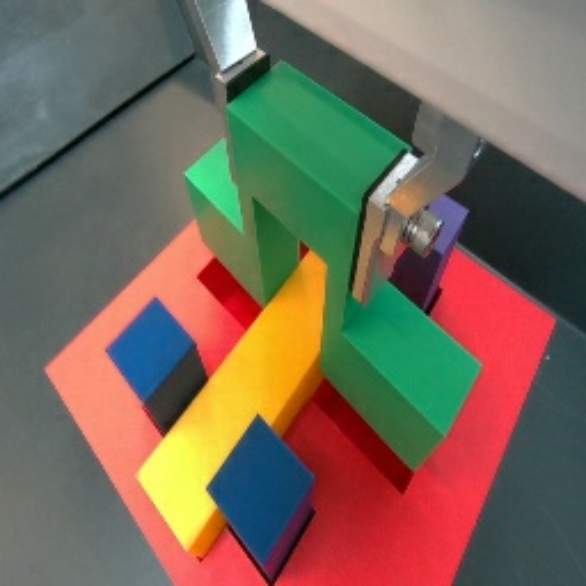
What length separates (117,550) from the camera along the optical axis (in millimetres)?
225

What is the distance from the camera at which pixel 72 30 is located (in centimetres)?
39.2

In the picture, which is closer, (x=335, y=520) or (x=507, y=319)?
(x=335, y=520)

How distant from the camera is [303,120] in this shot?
0.13m

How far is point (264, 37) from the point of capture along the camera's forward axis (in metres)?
0.39

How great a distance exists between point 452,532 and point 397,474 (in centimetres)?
4.9

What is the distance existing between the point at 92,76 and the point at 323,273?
14.00 inches

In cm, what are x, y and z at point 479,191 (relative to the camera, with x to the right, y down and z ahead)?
(15.4, -6.1, 28.3)

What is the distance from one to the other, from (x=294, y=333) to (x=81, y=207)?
27.8 cm

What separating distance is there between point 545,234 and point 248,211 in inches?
9.20

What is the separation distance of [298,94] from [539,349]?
0.623ft

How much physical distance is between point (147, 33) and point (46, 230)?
219 millimetres

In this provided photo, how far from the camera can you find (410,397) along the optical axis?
0.14 metres

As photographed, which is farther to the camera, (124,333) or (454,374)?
(124,333)

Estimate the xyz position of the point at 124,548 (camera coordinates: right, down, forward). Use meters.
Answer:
(-0.103, 0.122, 0.225)

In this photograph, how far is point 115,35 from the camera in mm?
413

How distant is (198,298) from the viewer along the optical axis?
0.24m

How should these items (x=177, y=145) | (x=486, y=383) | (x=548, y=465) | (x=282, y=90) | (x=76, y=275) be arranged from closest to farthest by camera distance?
(x=282, y=90) < (x=486, y=383) < (x=548, y=465) < (x=76, y=275) < (x=177, y=145)

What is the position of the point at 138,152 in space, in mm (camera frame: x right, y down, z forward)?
(-162, -116, 390)

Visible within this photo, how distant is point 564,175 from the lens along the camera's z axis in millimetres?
62

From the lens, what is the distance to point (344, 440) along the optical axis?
0.647 ft

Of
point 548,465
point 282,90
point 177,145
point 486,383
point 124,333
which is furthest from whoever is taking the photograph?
point 177,145

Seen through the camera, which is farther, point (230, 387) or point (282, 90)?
point (230, 387)
